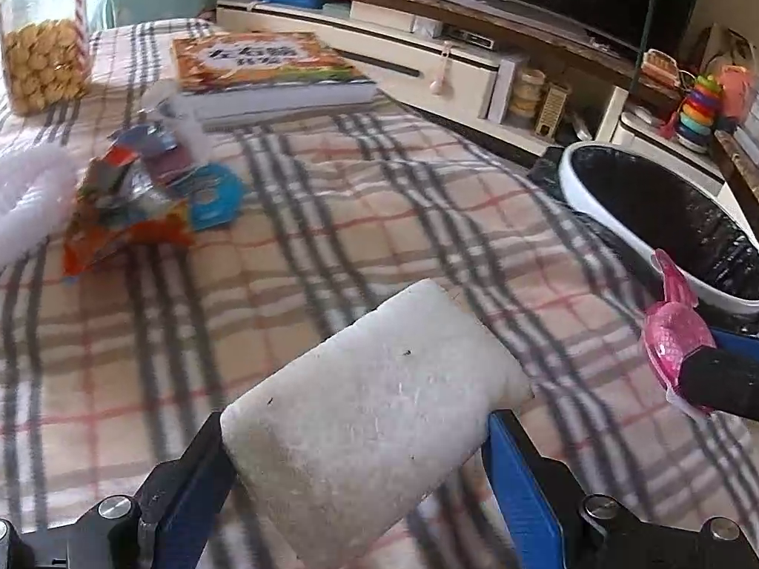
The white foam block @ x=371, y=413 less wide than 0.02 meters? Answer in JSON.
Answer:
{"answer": false}
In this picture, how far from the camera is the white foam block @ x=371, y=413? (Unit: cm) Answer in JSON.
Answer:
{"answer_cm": 11.0}
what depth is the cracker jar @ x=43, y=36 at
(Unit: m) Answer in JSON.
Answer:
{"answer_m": 0.285}
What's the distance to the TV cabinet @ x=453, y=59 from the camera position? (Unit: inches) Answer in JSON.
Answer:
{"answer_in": 49.9}
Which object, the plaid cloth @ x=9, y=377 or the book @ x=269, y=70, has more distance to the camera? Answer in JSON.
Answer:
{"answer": "book"}
